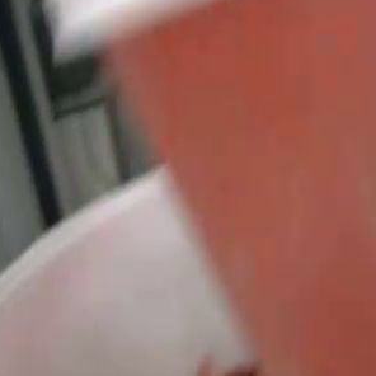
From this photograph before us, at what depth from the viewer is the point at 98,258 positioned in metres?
0.25

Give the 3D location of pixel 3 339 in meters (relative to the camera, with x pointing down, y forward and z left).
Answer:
(0.044, 0.231, 0.071)

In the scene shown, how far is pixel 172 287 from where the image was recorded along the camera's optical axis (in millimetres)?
257

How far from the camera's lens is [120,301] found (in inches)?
9.97

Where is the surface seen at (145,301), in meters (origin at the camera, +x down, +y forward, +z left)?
(0.036, 0.255, 0.018)

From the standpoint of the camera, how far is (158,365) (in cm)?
25.5

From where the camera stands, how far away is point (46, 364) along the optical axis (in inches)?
9.43

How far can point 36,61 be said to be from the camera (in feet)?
4.73

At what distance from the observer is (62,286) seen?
247mm

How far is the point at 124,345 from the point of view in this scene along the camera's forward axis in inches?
9.95

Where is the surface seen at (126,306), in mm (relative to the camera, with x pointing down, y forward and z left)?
(37, 254, 26)

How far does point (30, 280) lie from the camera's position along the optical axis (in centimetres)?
24.2

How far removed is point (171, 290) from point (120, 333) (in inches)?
0.97

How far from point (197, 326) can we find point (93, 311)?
4.3 cm
